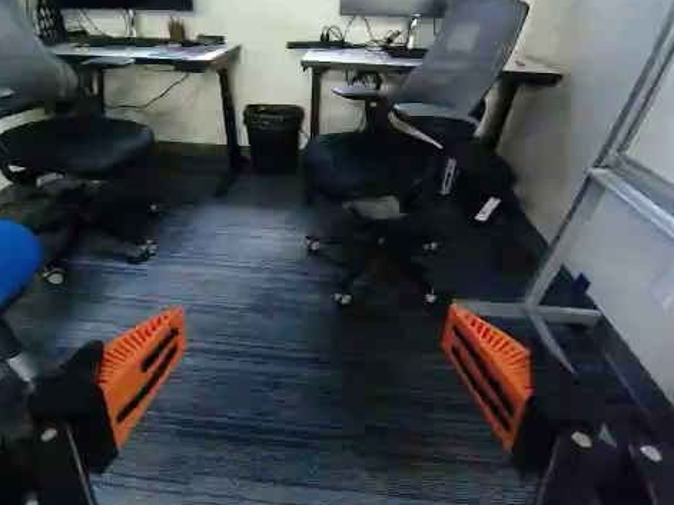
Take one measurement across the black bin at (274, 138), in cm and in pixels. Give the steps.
Real span ~ 43.4 cm
Edges: (274, 105), (274, 173)
Span in pixels = 173 - 105 = 68 px
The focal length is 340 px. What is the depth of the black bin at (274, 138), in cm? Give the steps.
Distance from the camera = focal length * real span / span in pixels = 340 * 43.4 / 68 = 217.0 cm
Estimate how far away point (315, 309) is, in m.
1.345
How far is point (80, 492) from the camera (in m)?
0.086
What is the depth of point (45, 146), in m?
1.261
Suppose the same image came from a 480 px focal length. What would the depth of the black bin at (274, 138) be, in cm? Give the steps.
Distance from the camera = focal length * real span / span in pixels = 480 * 43.4 / 68 = 306.4 cm
